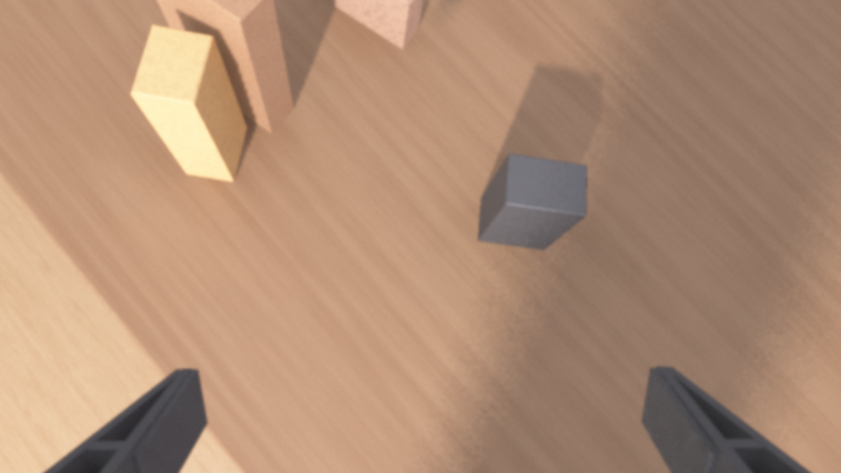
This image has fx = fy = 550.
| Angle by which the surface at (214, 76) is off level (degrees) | 90 |
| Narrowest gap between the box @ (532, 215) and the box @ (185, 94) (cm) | 14.3 |
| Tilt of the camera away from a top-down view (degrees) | 19 |
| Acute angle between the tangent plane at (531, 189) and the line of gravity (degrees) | 90 |
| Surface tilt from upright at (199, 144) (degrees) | 0 |
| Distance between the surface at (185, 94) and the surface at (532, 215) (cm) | 16.8 |
